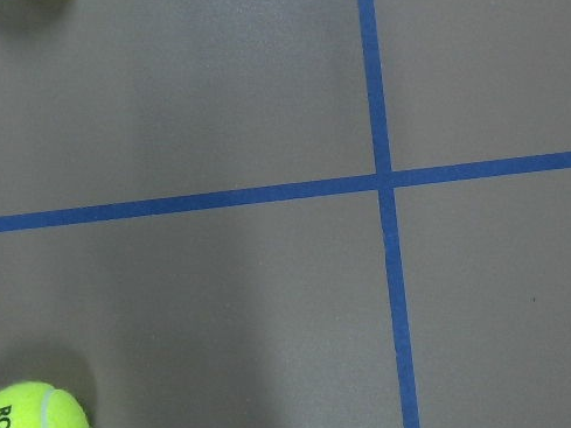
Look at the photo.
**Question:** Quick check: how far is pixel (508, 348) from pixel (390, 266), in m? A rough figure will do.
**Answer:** 0.09

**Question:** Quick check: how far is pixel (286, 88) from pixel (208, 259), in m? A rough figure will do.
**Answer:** 0.12

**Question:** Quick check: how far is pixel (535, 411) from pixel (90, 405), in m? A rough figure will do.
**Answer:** 0.28

